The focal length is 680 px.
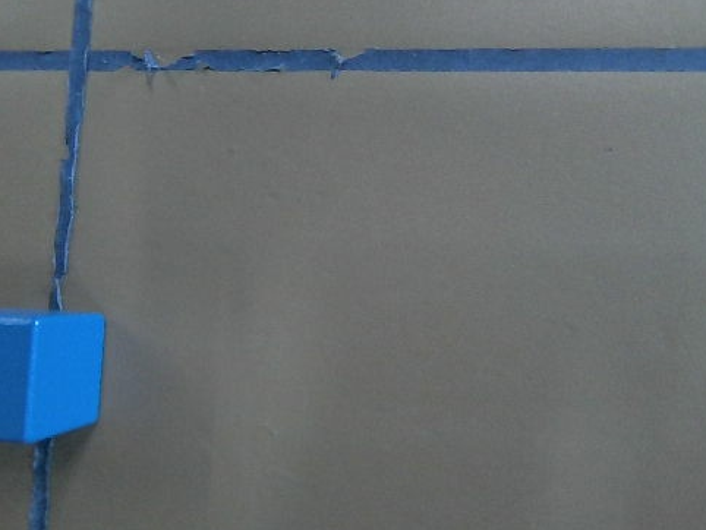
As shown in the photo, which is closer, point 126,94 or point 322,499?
point 322,499

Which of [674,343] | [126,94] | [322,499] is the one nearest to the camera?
[674,343]

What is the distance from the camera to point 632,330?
274 mm

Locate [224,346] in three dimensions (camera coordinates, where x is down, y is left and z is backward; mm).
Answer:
(36, 57, -306)

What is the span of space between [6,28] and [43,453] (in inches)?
8.07

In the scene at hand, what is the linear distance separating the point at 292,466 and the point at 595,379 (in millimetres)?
134

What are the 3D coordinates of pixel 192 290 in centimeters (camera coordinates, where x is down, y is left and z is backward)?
(1.2, 7.3, -31.0)

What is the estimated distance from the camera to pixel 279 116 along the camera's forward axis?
12.04 inches

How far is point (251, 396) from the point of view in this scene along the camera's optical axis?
11.92 inches

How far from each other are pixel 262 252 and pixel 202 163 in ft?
0.166

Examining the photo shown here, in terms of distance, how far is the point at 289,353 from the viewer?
0.300m

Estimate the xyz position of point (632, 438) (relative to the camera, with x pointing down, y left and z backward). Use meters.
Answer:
(0.070, -0.113, -0.272)

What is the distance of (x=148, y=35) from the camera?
320 millimetres

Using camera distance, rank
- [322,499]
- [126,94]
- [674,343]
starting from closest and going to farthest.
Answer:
[674,343] < [322,499] < [126,94]

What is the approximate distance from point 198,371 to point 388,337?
0.288 feet

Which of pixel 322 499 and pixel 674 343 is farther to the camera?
pixel 322 499

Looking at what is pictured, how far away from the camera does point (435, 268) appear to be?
29.0 cm

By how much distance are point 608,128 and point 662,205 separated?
0.039 meters

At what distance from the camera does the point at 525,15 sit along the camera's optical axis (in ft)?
0.941

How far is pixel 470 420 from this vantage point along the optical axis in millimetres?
284

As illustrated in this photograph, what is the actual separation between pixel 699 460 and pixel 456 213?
13.9 cm

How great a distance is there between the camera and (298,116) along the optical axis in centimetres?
30.4

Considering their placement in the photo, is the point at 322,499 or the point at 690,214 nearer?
the point at 690,214
